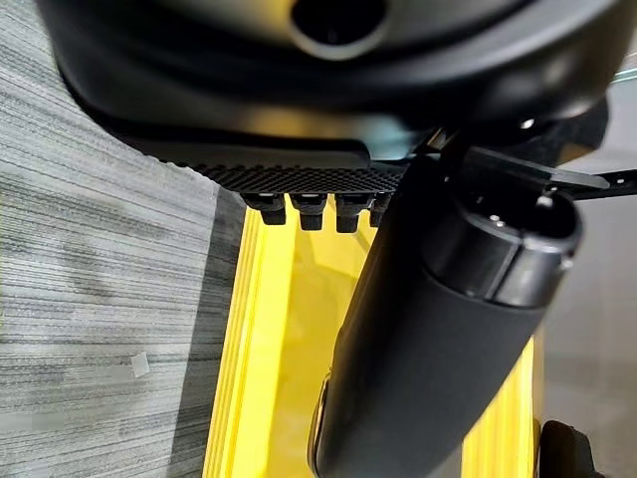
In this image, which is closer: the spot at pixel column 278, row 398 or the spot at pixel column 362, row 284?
the spot at pixel column 362, row 284
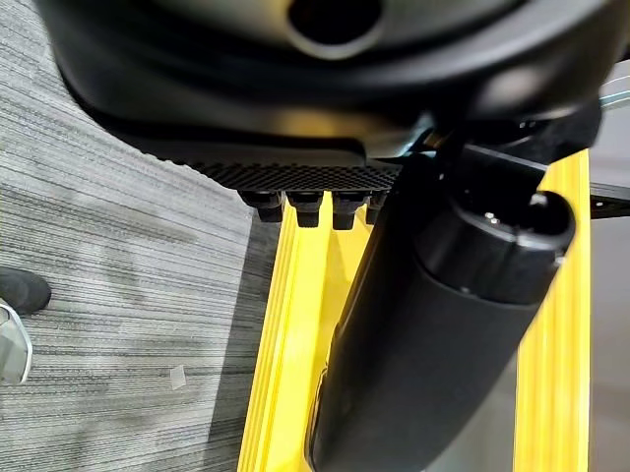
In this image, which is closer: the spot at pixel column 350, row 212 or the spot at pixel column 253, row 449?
the spot at pixel column 350, row 212
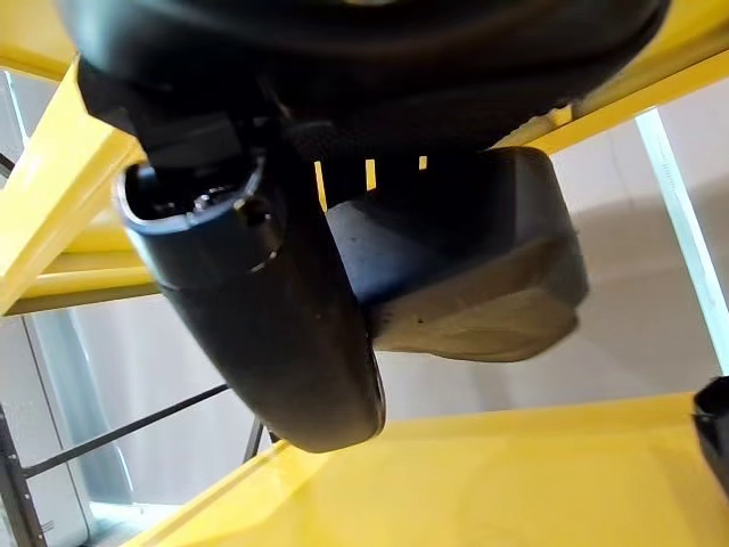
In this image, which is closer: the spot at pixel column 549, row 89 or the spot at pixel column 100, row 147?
the spot at pixel column 549, row 89
